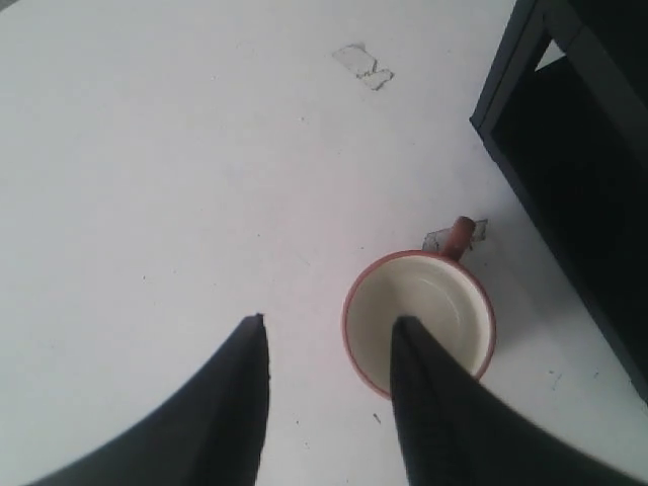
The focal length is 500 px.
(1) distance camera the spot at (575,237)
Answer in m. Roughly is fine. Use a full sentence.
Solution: The distance between the lens and the spot at (575,237) is 0.34 m.
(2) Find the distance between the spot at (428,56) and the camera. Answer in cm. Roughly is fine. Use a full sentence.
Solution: Looking through the camera, the spot at (428,56) is about 40 cm away.
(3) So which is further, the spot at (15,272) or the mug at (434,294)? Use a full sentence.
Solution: Between the spot at (15,272) and the mug at (434,294), the one lying at greater depth is the spot at (15,272).
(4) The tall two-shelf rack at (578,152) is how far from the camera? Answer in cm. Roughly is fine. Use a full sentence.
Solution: Looking through the camera, the tall two-shelf rack at (578,152) is about 35 cm away.
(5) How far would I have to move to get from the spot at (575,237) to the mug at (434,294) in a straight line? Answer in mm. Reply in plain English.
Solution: Straight-line distance, the spot at (575,237) to the mug at (434,294): 100 mm.
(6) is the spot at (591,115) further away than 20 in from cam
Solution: No
